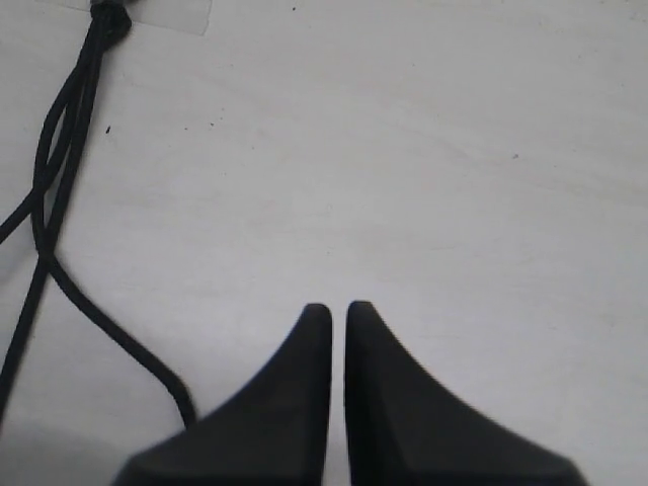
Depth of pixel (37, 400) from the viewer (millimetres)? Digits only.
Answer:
260
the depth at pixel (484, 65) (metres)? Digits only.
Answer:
0.354
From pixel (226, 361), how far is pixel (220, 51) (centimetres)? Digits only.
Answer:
20.1
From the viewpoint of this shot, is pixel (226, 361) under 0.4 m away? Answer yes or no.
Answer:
yes
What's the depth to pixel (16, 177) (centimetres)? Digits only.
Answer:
29.5
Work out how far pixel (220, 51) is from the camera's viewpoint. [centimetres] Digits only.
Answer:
33.6
